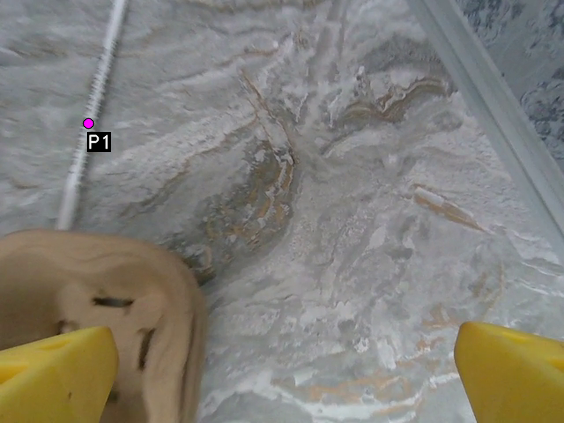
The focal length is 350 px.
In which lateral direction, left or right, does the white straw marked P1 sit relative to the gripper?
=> Confirmed: left.
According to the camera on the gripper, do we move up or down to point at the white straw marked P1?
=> Up.
